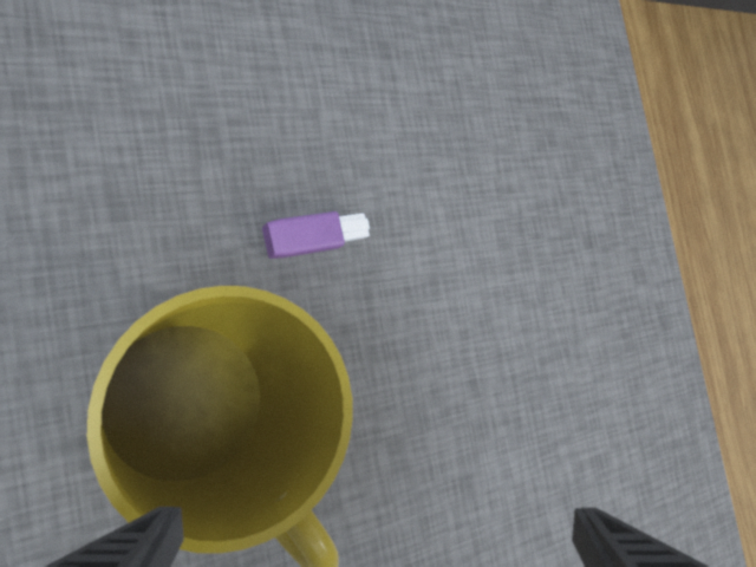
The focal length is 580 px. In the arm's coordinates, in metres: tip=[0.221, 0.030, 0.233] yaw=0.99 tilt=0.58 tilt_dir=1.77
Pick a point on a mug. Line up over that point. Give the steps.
Mug: at (225, 421)
Where the gripper would land: (223, 443)
Error right in the picture ≈ 0.001 m
Error up in the picture ≈ 0.010 m
Picture right, in the arm's axes = (cos(yaw), sin(yaw)) = (cos(0.99), sin(0.99)) = (0.549, 0.836)
Picture up, in the arm's axes = (-sin(yaw), cos(yaw)) = (-0.836, 0.549)
Move = error right × picture right + error up × picture up = 0.001 × (0.549, 0.836) + 0.010 × (-0.836, 0.549) = (-0.008, 0.006) m
Goal = tip + move = (0.221, 0.030) + (-0.008, 0.006) = (0.213, 0.036) m
Length of the move = √((-0.008)² + 0.006²) = 0.010 m
Lined up to begin with (within 0.02 m)? 0.010 < 0.02, so yes
